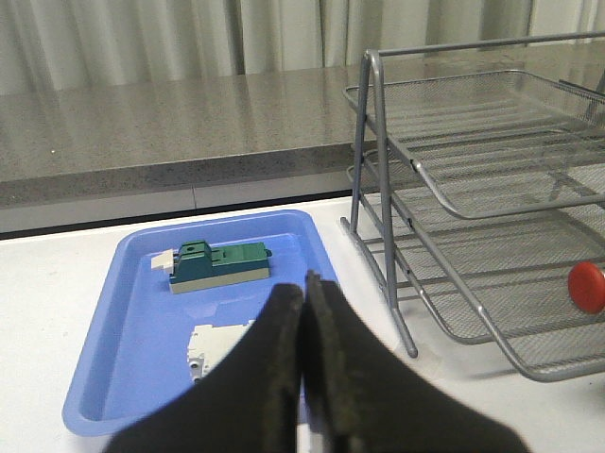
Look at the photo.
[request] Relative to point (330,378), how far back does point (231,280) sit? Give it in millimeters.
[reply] Approximately 497 mm
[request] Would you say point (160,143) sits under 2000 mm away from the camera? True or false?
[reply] True
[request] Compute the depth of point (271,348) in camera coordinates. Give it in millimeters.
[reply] Approximately 83 mm
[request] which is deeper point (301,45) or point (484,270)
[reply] Point (301,45)
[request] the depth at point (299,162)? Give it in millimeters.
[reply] Approximately 740 mm
